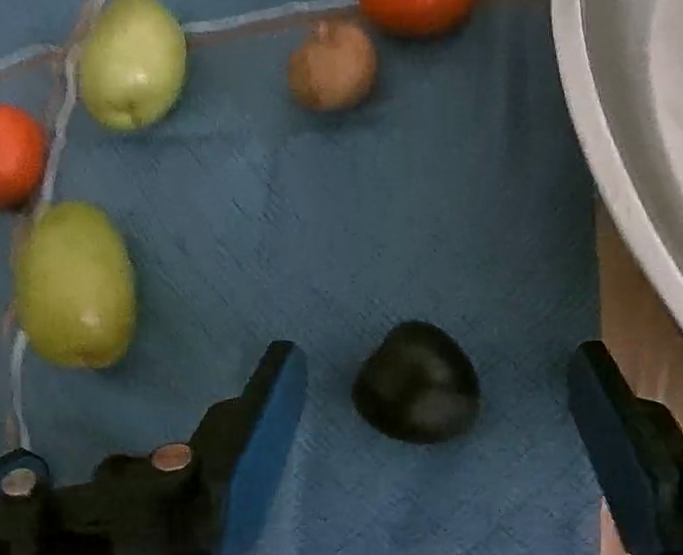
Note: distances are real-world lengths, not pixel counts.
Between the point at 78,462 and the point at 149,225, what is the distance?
0.270 ft

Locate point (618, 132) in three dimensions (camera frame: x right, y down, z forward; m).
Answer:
(0.060, -0.031, 0.104)

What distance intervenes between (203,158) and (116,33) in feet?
0.16

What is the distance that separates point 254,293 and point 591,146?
9.5 cm

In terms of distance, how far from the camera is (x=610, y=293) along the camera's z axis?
4.76 inches

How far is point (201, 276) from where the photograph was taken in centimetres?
15.5

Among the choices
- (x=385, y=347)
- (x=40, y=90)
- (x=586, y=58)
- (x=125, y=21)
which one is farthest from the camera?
(x=40, y=90)

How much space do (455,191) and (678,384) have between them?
2.99 inches

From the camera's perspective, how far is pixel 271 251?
15.0cm

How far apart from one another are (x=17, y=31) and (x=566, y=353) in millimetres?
275

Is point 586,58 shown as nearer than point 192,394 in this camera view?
Yes

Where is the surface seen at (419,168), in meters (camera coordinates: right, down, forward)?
(0.021, -0.029, 0.141)

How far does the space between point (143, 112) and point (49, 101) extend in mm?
74

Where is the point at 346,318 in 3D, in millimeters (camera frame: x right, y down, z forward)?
(1, 10, 140)

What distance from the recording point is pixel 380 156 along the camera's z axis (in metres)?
0.14

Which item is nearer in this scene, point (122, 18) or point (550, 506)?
point (550, 506)

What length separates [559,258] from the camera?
0.414 ft

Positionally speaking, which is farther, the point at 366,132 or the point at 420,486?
the point at 366,132

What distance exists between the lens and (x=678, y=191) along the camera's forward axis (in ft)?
0.38

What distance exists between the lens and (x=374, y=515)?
129mm

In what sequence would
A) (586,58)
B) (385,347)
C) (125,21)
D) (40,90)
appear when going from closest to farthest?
(586,58) → (385,347) → (125,21) → (40,90)

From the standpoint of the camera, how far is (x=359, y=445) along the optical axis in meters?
0.13

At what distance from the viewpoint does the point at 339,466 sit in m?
0.13
